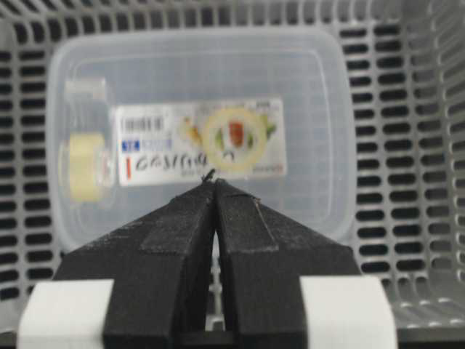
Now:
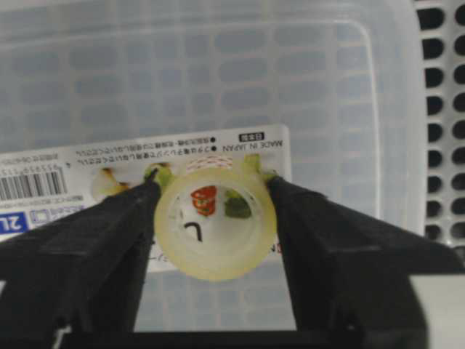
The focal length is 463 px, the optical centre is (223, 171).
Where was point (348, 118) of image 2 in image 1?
[311, 98]
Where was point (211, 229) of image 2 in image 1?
[239, 155]
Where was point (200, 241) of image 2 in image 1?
[233, 160]
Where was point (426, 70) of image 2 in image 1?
[349, 78]
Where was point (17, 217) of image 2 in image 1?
[134, 144]
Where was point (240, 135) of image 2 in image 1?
[257, 104]
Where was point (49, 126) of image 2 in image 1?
[160, 95]
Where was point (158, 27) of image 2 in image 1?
[219, 51]
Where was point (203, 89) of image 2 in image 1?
[239, 80]
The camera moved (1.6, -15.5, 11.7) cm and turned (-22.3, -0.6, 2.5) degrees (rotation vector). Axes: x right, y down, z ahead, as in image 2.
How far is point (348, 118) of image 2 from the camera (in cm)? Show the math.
Same point in image 1: (311, 98)
Lens distortion: small
Corrected for the turn = (311, 98) rotated by (22.3, 0.6, -2.5) degrees = (322, -115)
Disparity in y = -115 − 118 = -233 px
Pixels from centre = -115 − 171 = -286 px
Depth = (focal length × move down − pixels from centre × move ahead) / disparity = (463 × (-15.5) − (-286) × 11.7) / (-233) = (-7176.5 − (-3346.2)) / (-233) = -3830.3 / (-233) = 16.4 cm
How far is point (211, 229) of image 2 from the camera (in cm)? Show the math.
Same point in image 1: (239, 155)
Lens distortion: small
Corrected for the turn = (239, 155) rotated by (22.3, 0.6, -2.5) degrees = (241, -39)
Disparity in y = -39 − 229 = -268 px
Pixels from centre = -39 − 171 = -210 px
Depth = (focal length × move down − pixels from centre × move ahead) / disparity = (463 × (-15.5) − (-210) × 11.7) / (-268) = (-7176.5 − (-2457)) / (-268) = -4719.5 / (-268) = 17.6 cm
